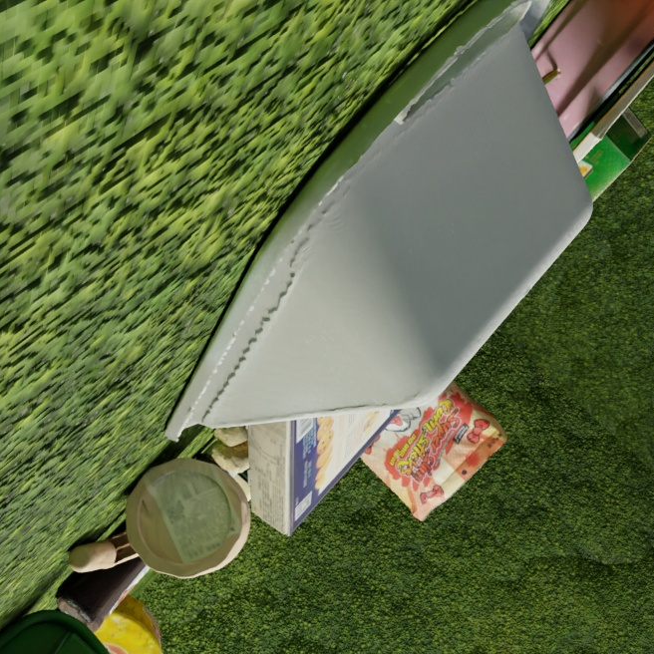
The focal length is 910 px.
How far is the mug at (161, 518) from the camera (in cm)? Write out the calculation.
Edge pixels: (70, 551), (240, 550)
True size ≈ 12.0 cm
Size in pixels = √((240 - 70)² + (551 - 550)²) = 170 px
Depth = focal length · true size / size in pixels = 910 · 12.0 / 170 = 64.2 cm
